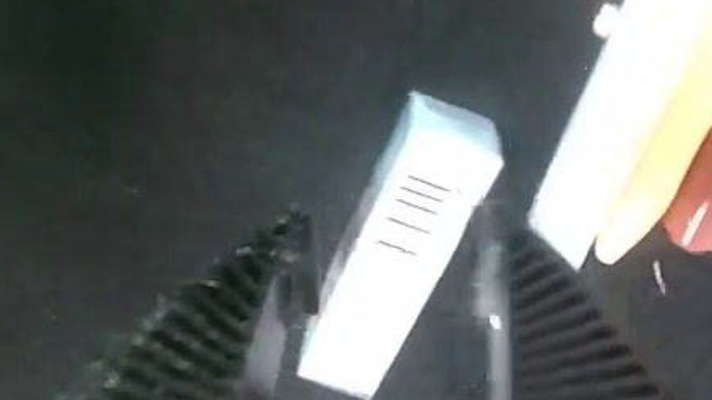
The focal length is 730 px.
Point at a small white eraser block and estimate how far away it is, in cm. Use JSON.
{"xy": [438, 167], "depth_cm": 11.9}
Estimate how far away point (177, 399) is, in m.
0.090
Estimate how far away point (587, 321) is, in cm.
10.1
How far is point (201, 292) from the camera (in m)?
0.108
